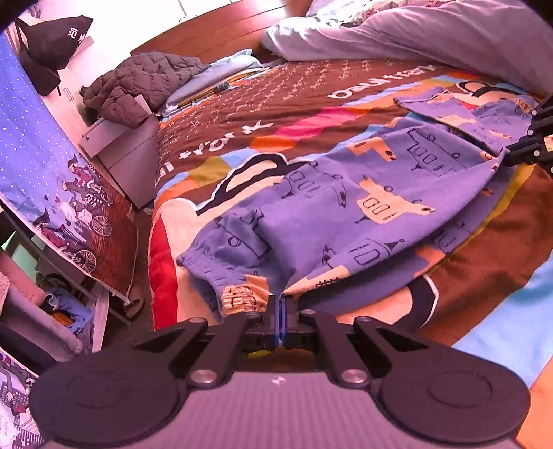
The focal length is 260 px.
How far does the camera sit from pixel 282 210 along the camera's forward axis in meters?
0.221

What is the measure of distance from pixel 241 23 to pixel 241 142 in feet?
5.314

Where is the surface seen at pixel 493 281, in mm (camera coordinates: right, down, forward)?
(151, 30, 132)

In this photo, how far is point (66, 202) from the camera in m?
0.652

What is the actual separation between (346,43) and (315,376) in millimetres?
1127

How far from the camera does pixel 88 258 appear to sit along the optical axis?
2.214 feet

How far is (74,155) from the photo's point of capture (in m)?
0.752

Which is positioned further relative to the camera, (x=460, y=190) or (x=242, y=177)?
(x=242, y=177)

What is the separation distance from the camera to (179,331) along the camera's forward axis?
83 mm

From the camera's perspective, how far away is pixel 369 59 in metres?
0.752

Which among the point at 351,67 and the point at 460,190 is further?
the point at 351,67

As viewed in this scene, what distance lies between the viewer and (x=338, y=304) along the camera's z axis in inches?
6.54

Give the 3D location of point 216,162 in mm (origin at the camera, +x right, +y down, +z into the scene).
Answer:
(-118, -143, 455)

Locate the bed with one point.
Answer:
(294, 100)

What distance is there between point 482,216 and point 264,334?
21.8 cm

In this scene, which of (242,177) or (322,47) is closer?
(242,177)

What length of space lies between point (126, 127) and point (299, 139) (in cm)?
114.0

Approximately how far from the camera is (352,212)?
0.739ft
